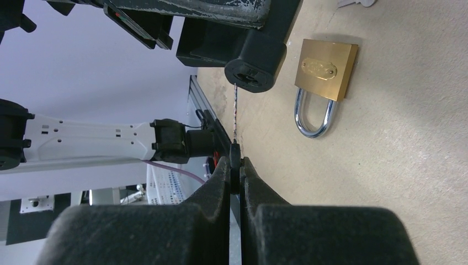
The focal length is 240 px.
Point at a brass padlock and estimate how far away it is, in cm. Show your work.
Location: (327, 59)
Edges: (311, 137), (331, 42)
Apparent span = √((331 - 311)² + (137 - 42)²) = 97 px
True span ≈ 9.6 cm
Distance = focal length · true span / apparent span = 240 · 9.6 / 97 = 23.8 cm
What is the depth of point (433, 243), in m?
0.164
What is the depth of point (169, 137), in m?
0.486
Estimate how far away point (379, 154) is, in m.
0.197
